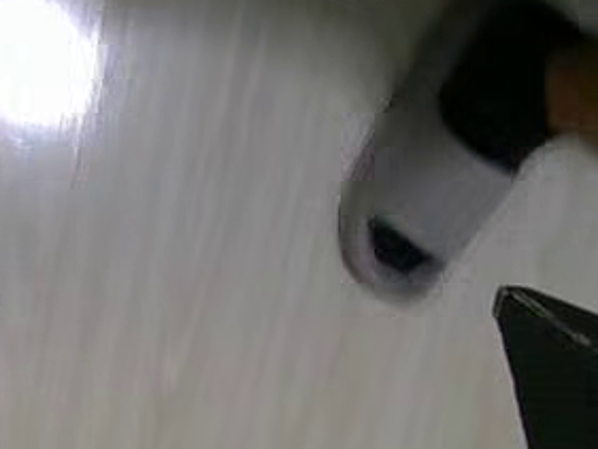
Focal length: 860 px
From the camera's point of view, which is nearer: point (84, 118) or point (330, 175)?
=> point (84, 118)
Say the depth of point (94, 237). Give it in m.
=> 0.597 m
Range to point (139, 198)? Give it in m.
=> 0.602 m
I want to know how far point (139, 198) is from point (330, 175). Give it in m.
=> 0.148 m
Give me the range from the camera to point (447, 333). Give it in m.
=> 0.747 m
Distance of point (186, 18) from the lens? Give it in m.
=> 0.579 m
Estimate the camera's range to point (141, 256). Give it in m.
=> 0.616 m
